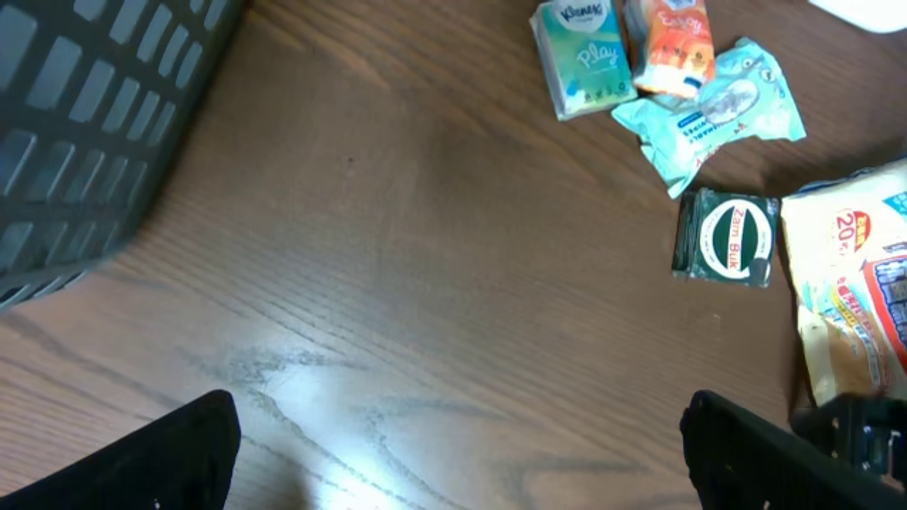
For alignment with the snack bag seen at x=669, y=29, the direction of travel is right.
The dark green packet is located 30.3 centimeters from the end effector's fingertips.
In camera coordinates, the snack bag seen at x=669, y=29 has a depth of 28.8 centimeters.
In the tool frame, the up-or-down offset from the tool line to the snack bag seen at x=669, y=29 is 7.4 centimeters up.
